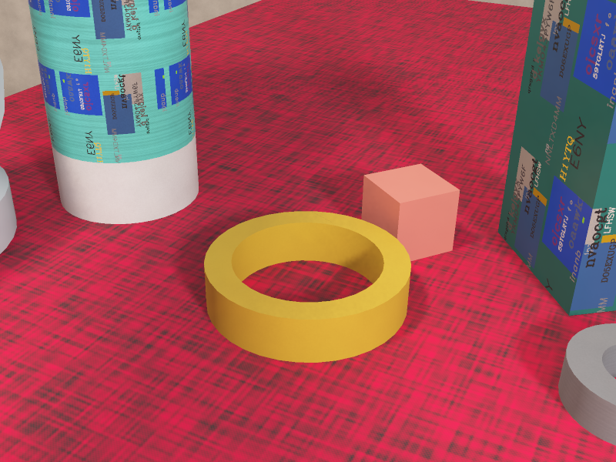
> I want to know how far the cube @ (413, 209) is from the camera.
41 cm
> the depth at the point at (191, 258)?
42 cm
> Which object has the greater depth, the point at (35, 401) or the point at (13, 231)?
the point at (13, 231)
> How far is the point at (358, 212) away from the cube @ (413, 209)?
7 cm
> Tell me the distance from the camera to the point at (106, 160).
44 cm
> The point at (544, 39) and the point at (358, 212): which of them is farther from the lens?
the point at (358, 212)
> Distance, the point at (83, 141) to the point at (13, 231)?
7 cm
